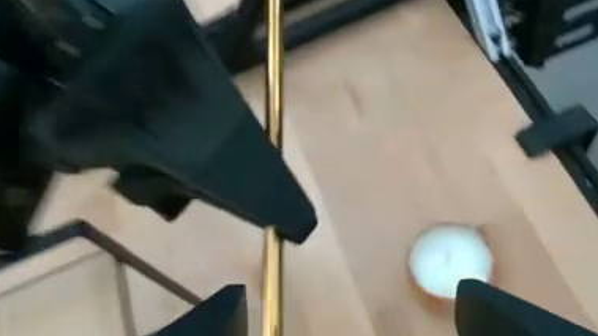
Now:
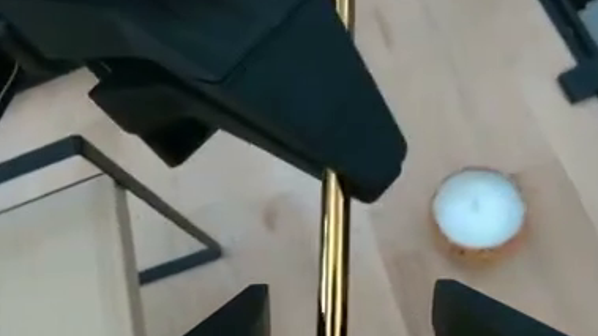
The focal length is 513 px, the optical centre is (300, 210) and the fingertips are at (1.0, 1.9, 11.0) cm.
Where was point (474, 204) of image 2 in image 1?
[446, 256]
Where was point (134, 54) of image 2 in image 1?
[135, 162]
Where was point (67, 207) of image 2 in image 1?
[70, 285]
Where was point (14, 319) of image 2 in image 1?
out of view
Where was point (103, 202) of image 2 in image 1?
[104, 280]
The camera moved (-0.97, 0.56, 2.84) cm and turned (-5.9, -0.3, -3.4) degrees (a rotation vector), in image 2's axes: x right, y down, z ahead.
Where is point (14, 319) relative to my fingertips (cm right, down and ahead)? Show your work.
Same point in image 1: out of view, so can't triangulate
Estimated depth ≈ 24.7 cm
Right of the camera = (x - centre x) * depth / focal length = (14 - 300) * 24.7 / 513 = -13.8 cm
Down from the camera = (y - centre y) * depth / focal length = (319 - 210) * 24.7 / 513 = 5.2 cm
From the fingertips = (right, down, depth) - fingertips = (-13.8, 5.2, 24.7) - (1.0, 1.9, 11.0) = (-14.8, 3.3, 13.7) cm
Between the fingers? no
